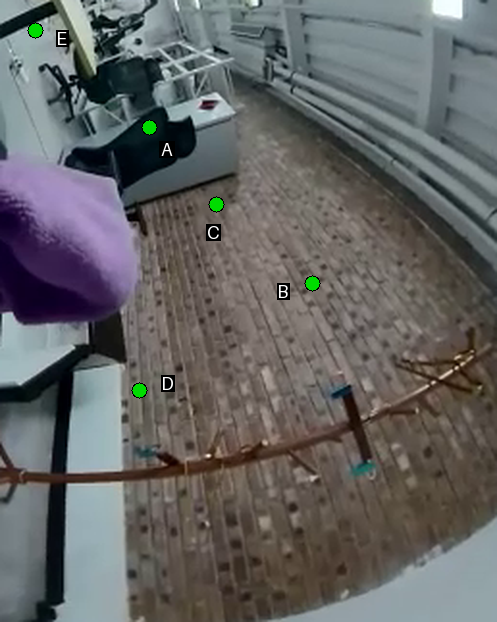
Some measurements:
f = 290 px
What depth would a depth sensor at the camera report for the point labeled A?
~1.28m.

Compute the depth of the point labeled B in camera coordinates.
~1.72m.

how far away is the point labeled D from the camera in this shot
~1.48m.

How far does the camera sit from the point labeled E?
~1.32m.

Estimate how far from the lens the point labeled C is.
~2.12m.

